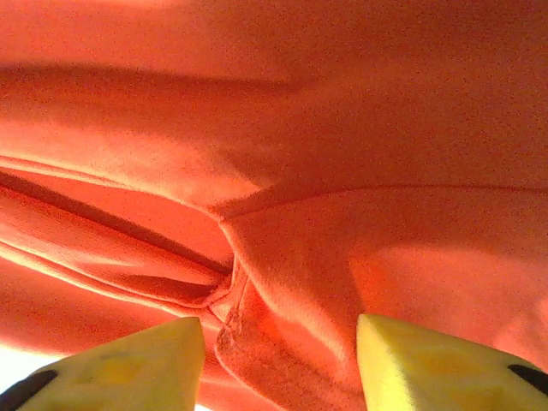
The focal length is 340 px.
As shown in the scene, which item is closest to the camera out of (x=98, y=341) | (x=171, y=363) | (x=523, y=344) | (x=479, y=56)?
(x=171, y=363)

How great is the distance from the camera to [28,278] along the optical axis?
0.516ft

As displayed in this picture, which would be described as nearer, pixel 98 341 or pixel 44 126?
pixel 44 126

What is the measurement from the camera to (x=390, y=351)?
0.231 feet

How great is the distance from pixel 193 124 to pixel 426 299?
108mm

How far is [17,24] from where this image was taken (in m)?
0.114

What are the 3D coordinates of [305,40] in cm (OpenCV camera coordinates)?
(0.9, -5.2, 10.5)

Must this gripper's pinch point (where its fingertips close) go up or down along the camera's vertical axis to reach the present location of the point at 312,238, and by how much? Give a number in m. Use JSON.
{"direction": "up", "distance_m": 0.024}

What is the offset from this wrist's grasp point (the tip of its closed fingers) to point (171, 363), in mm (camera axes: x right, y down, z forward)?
(-23, -3, -24)

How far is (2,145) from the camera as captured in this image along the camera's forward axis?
116 mm

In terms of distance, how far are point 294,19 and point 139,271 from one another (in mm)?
115

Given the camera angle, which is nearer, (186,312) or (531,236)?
(531,236)

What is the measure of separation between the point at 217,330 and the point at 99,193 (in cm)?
7.6

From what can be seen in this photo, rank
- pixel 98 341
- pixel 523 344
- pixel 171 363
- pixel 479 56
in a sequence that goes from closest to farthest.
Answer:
pixel 171 363, pixel 479 56, pixel 523 344, pixel 98 341

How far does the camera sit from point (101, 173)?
4.57 inches

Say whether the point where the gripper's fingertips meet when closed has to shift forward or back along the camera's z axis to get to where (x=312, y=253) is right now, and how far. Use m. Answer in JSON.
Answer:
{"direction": "forward", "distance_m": 0.025}

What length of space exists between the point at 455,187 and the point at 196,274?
10.6 cm

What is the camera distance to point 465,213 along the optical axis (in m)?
0.114

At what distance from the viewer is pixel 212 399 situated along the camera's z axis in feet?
0.548

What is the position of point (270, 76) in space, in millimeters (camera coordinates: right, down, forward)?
(-2, -42, 110)

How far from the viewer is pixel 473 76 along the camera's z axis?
4.04 inches

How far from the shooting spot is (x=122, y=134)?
109mm

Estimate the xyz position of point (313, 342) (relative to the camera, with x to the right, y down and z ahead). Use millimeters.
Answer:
(13, 48, 118)

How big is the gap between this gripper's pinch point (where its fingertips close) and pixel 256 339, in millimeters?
34

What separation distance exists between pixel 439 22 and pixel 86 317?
0.614ft

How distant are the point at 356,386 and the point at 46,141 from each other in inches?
5.42
